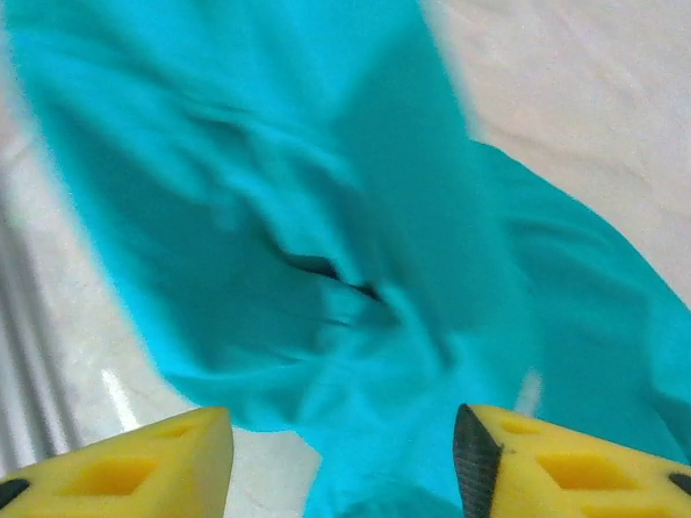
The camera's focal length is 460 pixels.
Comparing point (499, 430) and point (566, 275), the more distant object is point (566, 275).
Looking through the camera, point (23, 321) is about 0.316m away.
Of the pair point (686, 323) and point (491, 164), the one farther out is point (491, 164).
